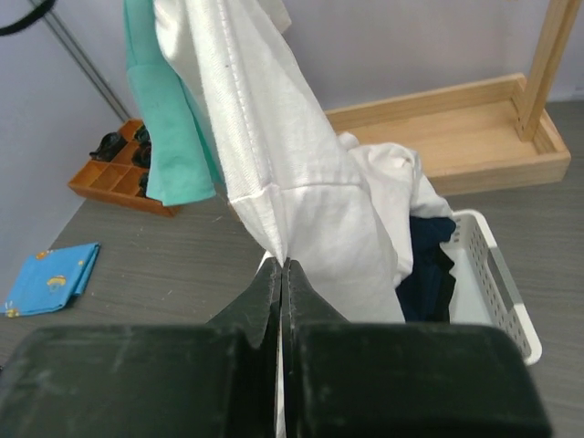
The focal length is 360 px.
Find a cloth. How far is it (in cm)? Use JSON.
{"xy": [53, 276], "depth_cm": 76.2}
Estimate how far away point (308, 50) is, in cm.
76.8
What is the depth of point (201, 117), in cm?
36.8
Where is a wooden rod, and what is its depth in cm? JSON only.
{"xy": [560, 15], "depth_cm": 46.0}
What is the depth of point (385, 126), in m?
0.760
